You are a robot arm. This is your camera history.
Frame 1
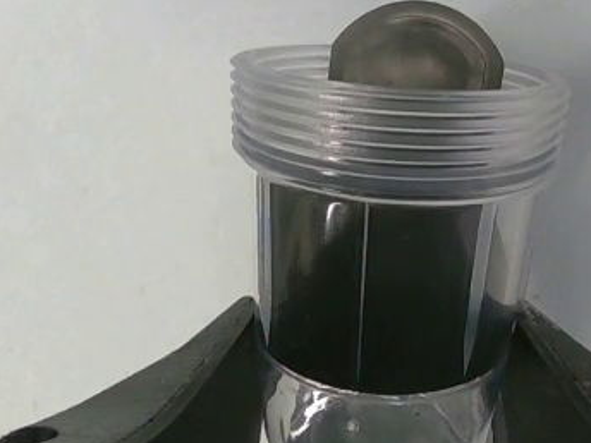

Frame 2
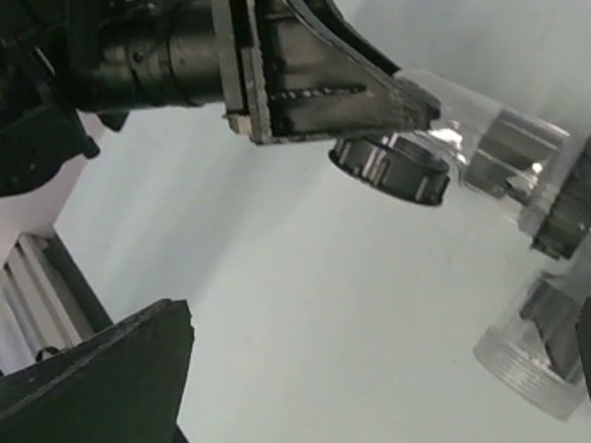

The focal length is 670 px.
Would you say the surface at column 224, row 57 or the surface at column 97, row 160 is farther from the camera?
the surface at column 97, row 160

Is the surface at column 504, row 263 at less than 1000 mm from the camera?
yep

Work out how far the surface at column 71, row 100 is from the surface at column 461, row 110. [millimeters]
221 mm

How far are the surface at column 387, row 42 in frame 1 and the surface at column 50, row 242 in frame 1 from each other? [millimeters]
157 mm

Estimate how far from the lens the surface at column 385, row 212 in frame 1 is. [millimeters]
112 mm

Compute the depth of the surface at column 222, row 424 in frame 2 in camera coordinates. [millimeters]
506 mm

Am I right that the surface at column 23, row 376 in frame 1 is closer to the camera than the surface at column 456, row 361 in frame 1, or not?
nope

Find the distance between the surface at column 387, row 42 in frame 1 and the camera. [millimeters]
120 mm

